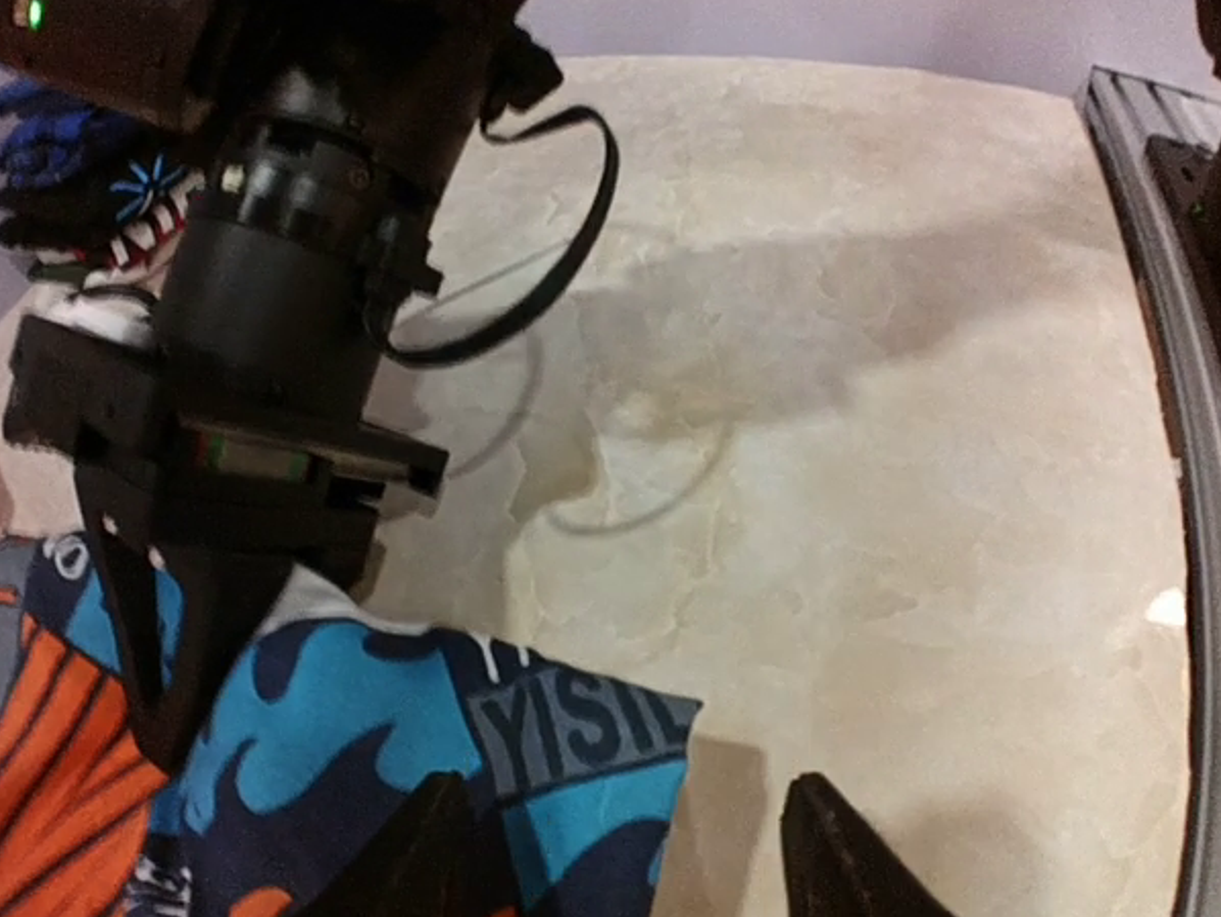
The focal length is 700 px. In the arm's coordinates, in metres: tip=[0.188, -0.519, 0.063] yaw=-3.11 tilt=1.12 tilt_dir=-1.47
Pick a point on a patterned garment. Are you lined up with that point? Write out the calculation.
Patterned garment: at (346, 705)
Going straight down, the gripper lands at: (630, 816)
Gap right in the image: about -0.048 m
Gap up in the image: about 0.017 m
Image right, in the arm's axes = (cos(yaw), sin(yaw)) = (cos(-3.11), sin(-3.11)) = (-1.000, -0.032)
Image up, in the arm's axes = (-sin(yaw), cos(yaw)) = (0.032, -1.000)
Move = gap right * image right + gap up * image up = -0.048 * (-1.000, -0.032) + 0.017 * (0.032, -1.000) = (0.049, -0.015) m
Target = tip + move = (0.188, -0.519) + (0.049, -0.015) = (0.237, -0.534) m
Length of the move = sqrt(0.049^2 + (-0.015)^2) = 0.051 m
Lined up (within 0.02 m)? 0.051 >= 0.02, so no
